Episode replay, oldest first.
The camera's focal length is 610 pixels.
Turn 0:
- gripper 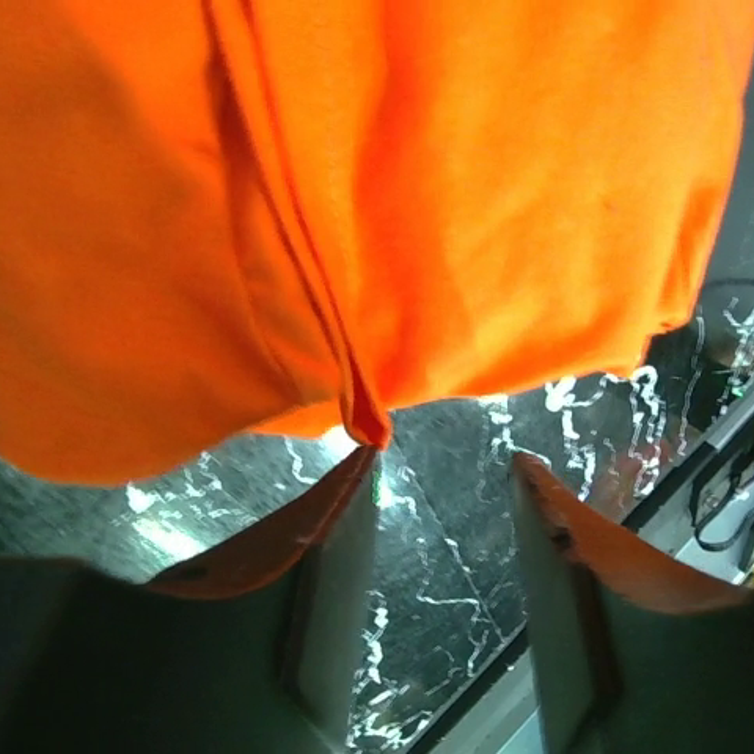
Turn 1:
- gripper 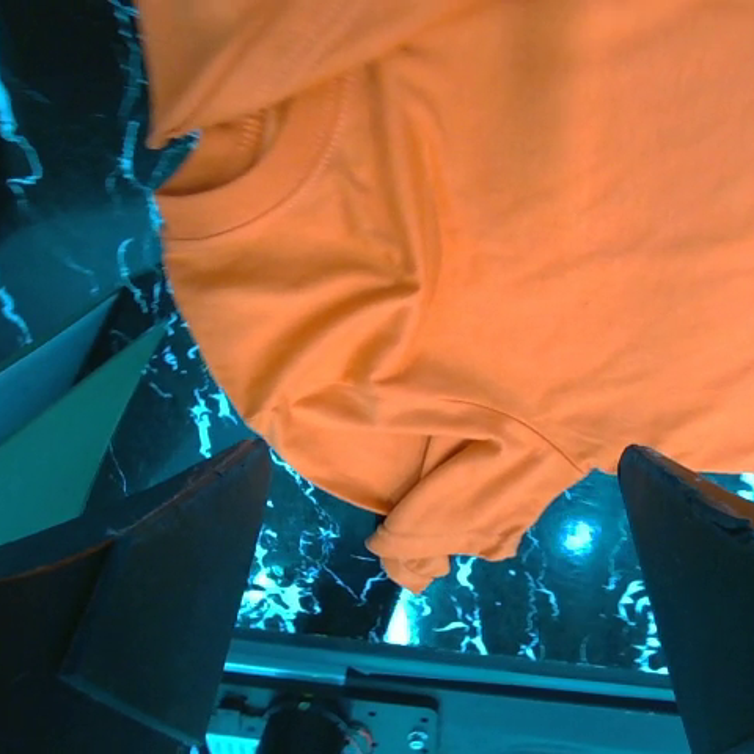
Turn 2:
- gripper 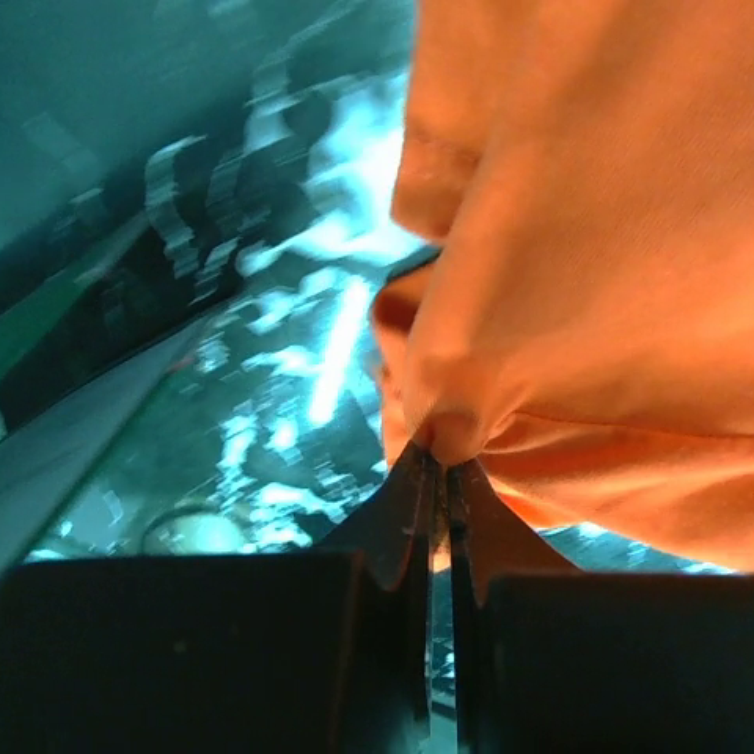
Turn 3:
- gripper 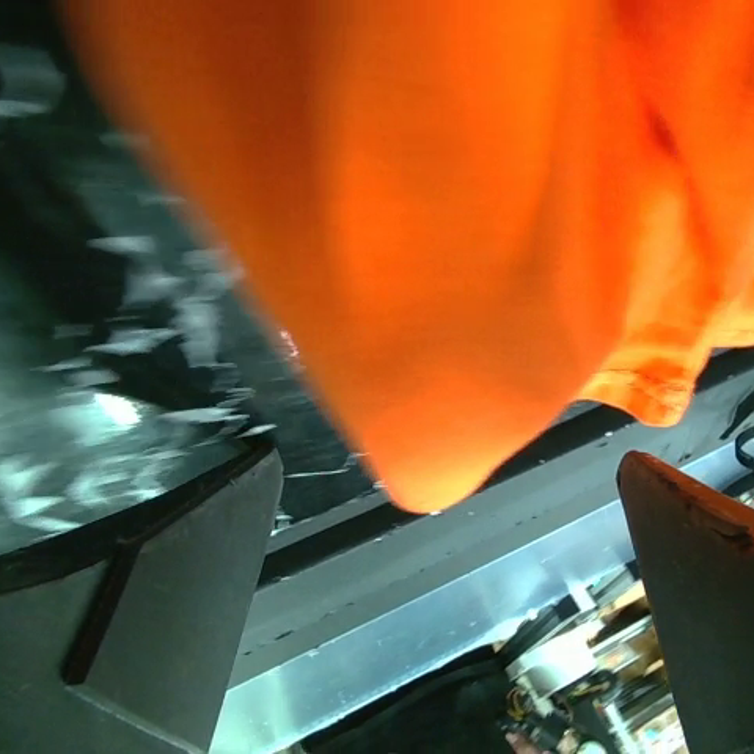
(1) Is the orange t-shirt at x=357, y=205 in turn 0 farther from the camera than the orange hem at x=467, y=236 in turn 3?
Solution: Yes
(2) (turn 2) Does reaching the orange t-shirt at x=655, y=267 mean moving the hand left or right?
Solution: Right
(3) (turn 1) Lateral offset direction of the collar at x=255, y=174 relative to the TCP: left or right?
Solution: Left
